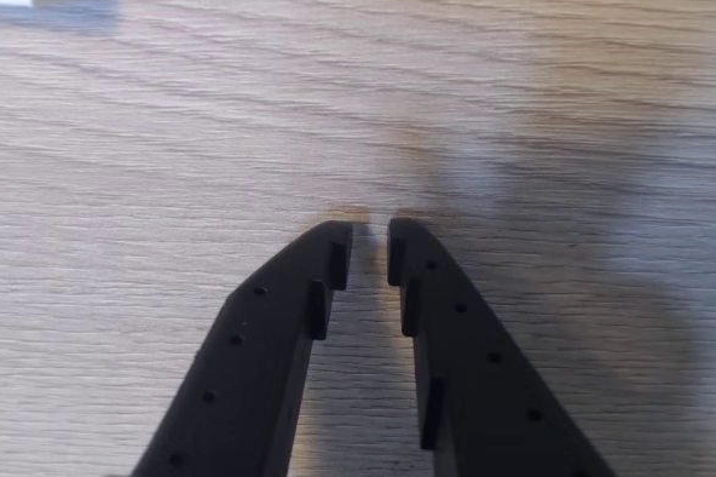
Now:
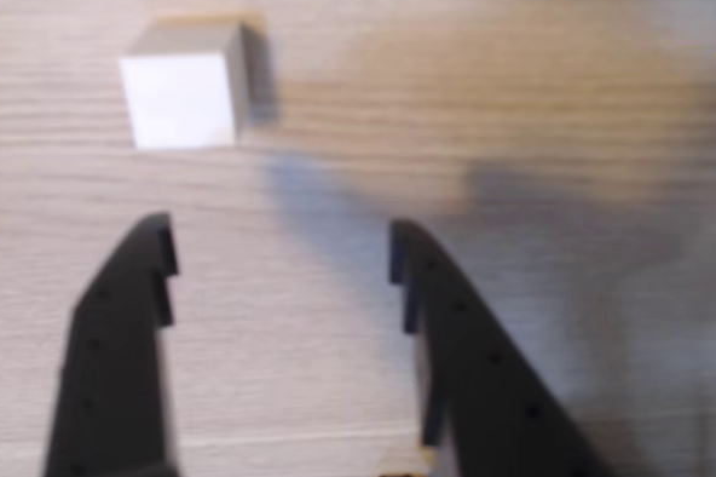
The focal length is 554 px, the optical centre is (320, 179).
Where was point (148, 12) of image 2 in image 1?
out of view
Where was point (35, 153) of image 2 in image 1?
out of view
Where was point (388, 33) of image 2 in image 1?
out of view
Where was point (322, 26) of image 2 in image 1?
out of view
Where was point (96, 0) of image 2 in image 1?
out of view
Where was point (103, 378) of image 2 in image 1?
on the gripper
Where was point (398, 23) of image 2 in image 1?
out of view
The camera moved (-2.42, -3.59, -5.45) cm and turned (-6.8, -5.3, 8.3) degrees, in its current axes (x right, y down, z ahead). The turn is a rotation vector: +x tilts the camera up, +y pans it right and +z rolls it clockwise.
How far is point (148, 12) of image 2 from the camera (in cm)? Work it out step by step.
Match in image 1: out of view, so can't triangulate
Estimated depth ≈ 13.6 cm
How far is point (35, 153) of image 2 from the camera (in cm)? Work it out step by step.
Match in image 1: out of view, so can't triangulate
Estimated depth ≈ 15.4 cm
